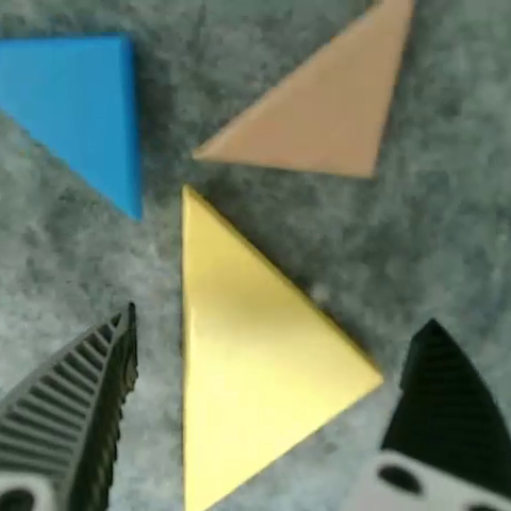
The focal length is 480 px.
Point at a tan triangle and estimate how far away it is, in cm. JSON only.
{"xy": [317, 118], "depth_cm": 11.2}
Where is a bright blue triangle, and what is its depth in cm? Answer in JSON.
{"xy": [67, 100], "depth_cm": 10.6}
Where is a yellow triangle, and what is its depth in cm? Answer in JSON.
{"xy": [254, 362], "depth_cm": 13.5}
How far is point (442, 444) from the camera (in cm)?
8.1
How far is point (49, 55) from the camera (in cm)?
10.3
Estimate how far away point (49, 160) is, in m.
0.120
